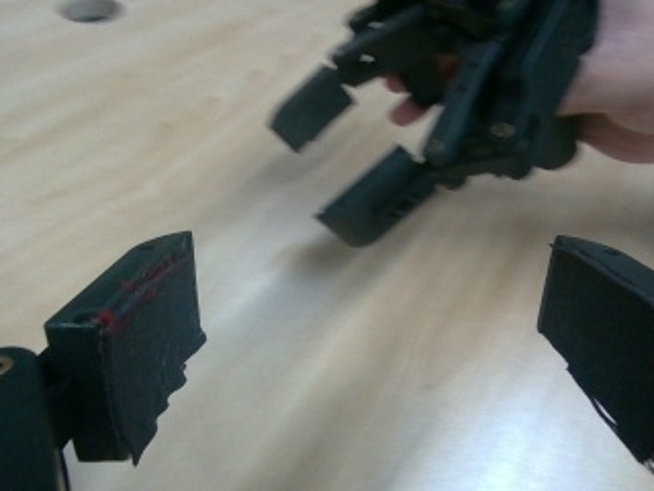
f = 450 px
Please tell me the depth of the spot at (88, 119) as seen from the camera. Roughly is fine. Answer: 0.29 m.
what is the distance from camera to the spot at (372, 41) minus the distance to the spot at (652, 383)
Roughly is fine. Answer: 0.13 m.
hey which is further back, the spot at (469, 93) or the spot at (121, 154) Answer: The spot at (121, 154).
What's the z-distance of the spot at (534, 230) from the camera? Roughly is fine. Answer: 0.28 m.
Distance of the spot at (493, 221) from the lens? Roughly is fine. Answer: 0.28 m.
how far is the spot at (534, 230) from the spot at (652, 383) in real life
Roughly is fine. Answer: 0.22 m.
